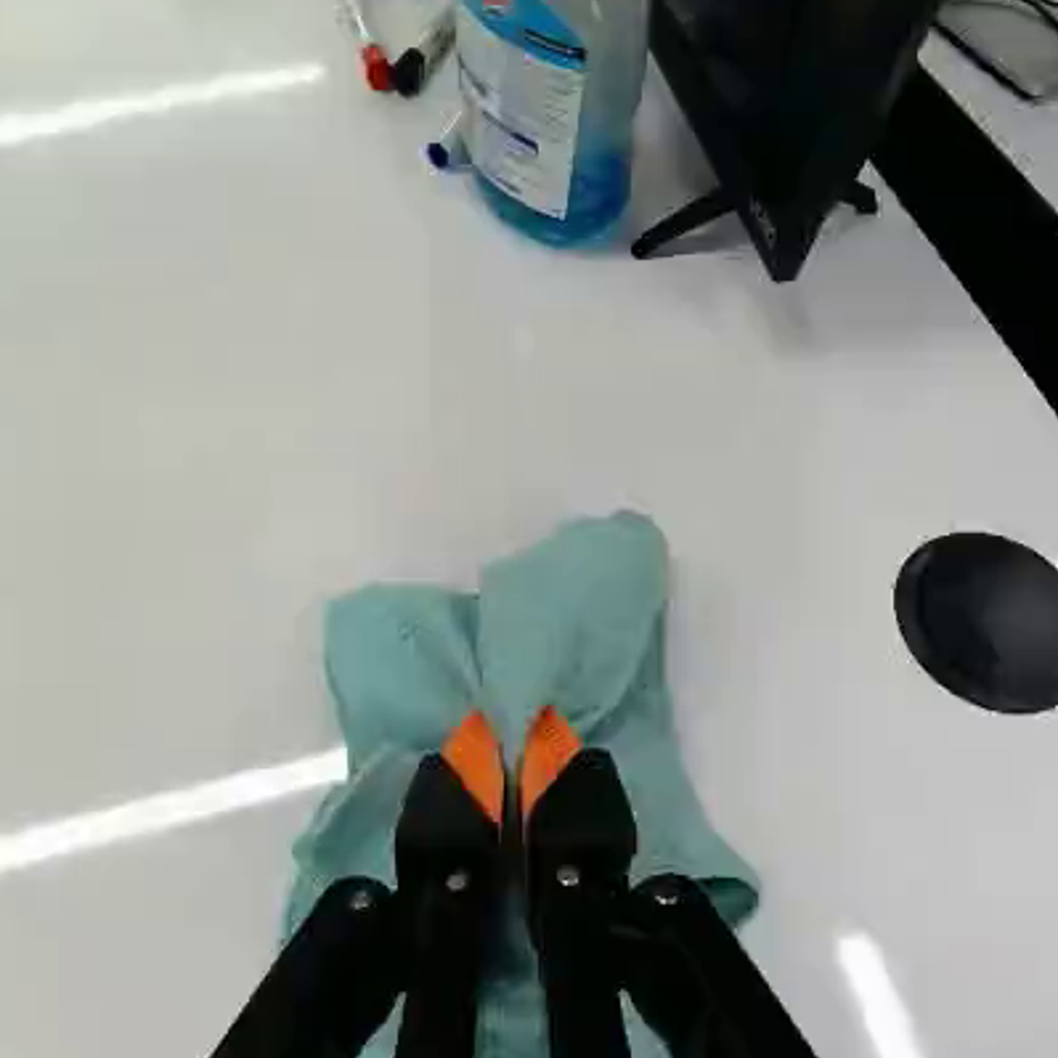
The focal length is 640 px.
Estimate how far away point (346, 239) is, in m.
0.375
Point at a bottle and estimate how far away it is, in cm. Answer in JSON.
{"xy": [550, 30], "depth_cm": 27.8}
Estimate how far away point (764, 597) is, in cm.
29.2
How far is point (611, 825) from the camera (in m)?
0.131
